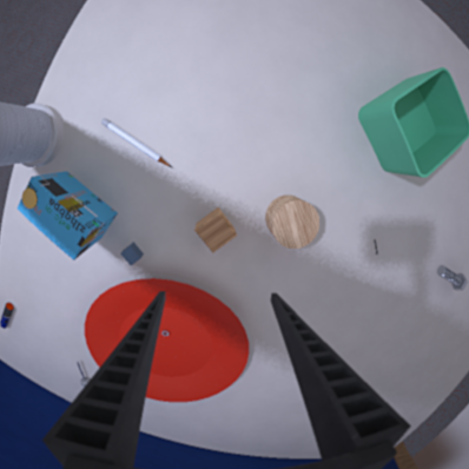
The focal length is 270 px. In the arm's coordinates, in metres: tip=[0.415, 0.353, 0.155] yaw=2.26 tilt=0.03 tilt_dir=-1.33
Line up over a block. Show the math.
Block: at (215, 230)
Spot straight below the gripper: (215, 224)
Error right in the image ≈ -0.001 m
Error up in the image ≈ -0.007 m
Image right, in the arm's axes = (cos(yaw), sin(yaw)) = (cos(2.26), sin(2.26)) = (-0.636, 0.772)
Image up, in the arm's axes = (-sin(yaw), cos(yaw)) = (-0.772, -0.636)
Move = error right × image right + error up × image up = -0.001 × (-0.636, 0.772) + (-0.007) × (-0.772, -0.636) = (0.006, 0.004) m
New position = tip + move = (0.415, 0.353) + (0.006, 0.004) = (0.421, 0.357) m
Length of the move = √(0.006² + 0.004²) = 0.007 m
Lined up to begin with (within 0.02 m)? 0.007 < 0.02, so yes
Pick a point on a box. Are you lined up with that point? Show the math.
Box: at (67, 212)
Spot straight below the gripper: (215, 224)
Error right in the image ≈ -0.157 m
Error up in the image ≈ 0.017 m
Image right, in the arm's axes = (cos(yaw), sin(yaw)) = (cos(2.26), sin(2.26)) = (-0.636, 0.772)
Image up, in the arm's axes = (-sin(yaw), cos(yaw)) = (-0.772, -0.636)
Move = error right × image right + error up × image up = -0.157 × (-0.636, 0.772) + 0.017 × (-0.772, -0.636) = (0.087, -0.132) m
New position = tip + move = (0.415, 0.353) + (0.087, -0.132) = (0.502, 0.221) m
Length of the move = √(0.087² + (-0.132)²) = 0.158 m
Lined up (within 0.02 m)? 0.158 ≥ 0.02, so no
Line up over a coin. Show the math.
Coin: at (30, 198)
Spot straight below the gripper: (215, 224)
Error right in the image ≈ -0.207 m
Error up in the image ≈ 0.030 m
Image right, in the arm's axes = (cos(yaw), sin(yaw)) = (cos(2.26), sin(2.26)) = (-0.636, 0.772)
Image up, in the arm's axes = (-sin(yaw), cos(yaw)) = (-0.772, -0.636)
Move = error right × image right + error up × image up = -0.207 × (-0.636, 0.772) + 0.030 × (-0.772, -0.636) = (0.108, -0.179) m
New position = tip + move = (0.415, 0.353) + (0.108, -0.179) = (0.523, 0.174) m
Length of the move = √(0.108² + (-0.179)²) = 0.209 m
Lined up to begin with (within 0.02 m)? 0.209 ≥ 0.02, so no
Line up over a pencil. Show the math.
Pencil: at (133, 141)
Spot straight below the gripper: (215, 224)
Error right in the image ≈ -0.106 m
Error up in the image ≈ 0.092 m
Image right, in the arm's axes = (cos(yaw), sin(yaw)) = (cos(2.26), sin(2.26)) = (-0.636, 0.772)
Image up, in the arm's axes = (-sin(yaw), cos(yaw)) = (-0.772, -0.636)
Move = error right × image right + error up × image up = -0.106 × (-0.636, 0.772) + 0.092 × (-0.772, -0.636) = (-0.004, -0.140) m
New position = tip + move = (0.415, 0.353) + (-0.004, -0.140) = (0.411, 0.213) m
Length of the move = √((-0.004)² + (-0.140)²) = 0.140 m
Lined up to begin with (within 0.02 m)? 0.140 ≥ 0.02, so no
